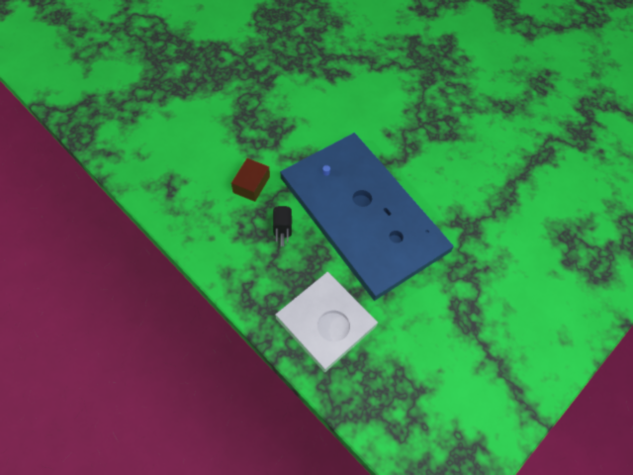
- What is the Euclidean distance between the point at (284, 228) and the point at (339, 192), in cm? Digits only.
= 9
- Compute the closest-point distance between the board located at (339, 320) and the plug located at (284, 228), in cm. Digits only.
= 6
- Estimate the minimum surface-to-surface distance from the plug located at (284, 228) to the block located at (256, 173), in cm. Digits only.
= 4
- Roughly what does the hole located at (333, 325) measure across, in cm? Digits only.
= 4
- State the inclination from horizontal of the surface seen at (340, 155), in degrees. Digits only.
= 0
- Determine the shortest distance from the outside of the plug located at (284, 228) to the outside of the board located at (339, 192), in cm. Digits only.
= 2
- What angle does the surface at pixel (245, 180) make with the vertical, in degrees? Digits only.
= 90
